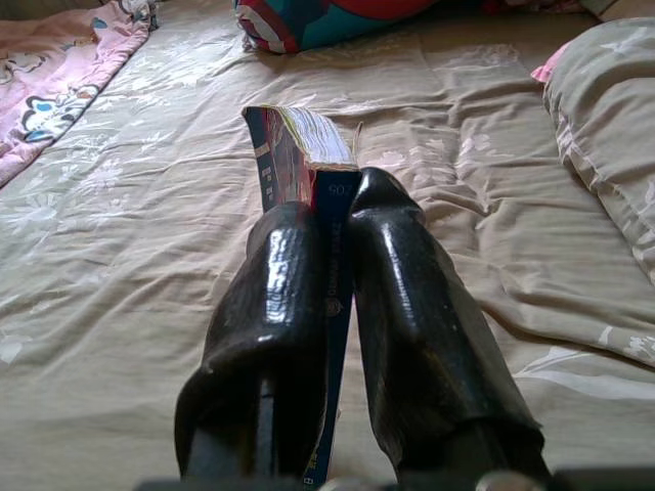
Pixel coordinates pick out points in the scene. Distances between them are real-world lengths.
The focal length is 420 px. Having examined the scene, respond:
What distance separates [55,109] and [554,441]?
38.31 inches

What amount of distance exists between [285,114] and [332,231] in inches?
2.19

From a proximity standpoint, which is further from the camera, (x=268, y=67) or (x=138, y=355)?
(x=268, y=67)

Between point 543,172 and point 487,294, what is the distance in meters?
0.204

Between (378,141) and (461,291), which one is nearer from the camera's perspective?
(461,291)

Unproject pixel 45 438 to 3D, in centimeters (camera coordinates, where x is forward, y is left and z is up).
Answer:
(34.1, 23.3, -16.6)

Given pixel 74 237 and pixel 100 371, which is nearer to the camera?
pixel 100 371

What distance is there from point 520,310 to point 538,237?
101 millimetres

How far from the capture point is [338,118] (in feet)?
2.113

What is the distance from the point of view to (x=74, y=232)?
542mm

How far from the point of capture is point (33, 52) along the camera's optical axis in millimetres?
1070

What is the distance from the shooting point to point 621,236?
387mm

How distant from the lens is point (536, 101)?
57.8 cm

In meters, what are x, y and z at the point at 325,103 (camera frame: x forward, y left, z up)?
(0.686, -0.004, 0.233)

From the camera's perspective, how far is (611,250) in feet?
1.241

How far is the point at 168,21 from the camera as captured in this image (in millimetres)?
1148

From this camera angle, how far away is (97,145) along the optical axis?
2.355ft

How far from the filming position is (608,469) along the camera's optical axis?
0.060m

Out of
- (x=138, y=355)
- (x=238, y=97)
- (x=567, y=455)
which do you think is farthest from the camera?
(x=238, y=97)

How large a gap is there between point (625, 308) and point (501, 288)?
0.311 ft

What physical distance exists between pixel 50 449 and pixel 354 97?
60.8cm

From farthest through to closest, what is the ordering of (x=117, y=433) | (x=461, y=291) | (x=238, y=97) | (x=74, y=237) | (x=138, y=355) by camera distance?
(x=238, y=97), (x=74, y=237), (x=138, y=355), (x=117, y=433), (x=461, y=291)

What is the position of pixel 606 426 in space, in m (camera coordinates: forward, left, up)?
(0.272, -0.192, -0.125)
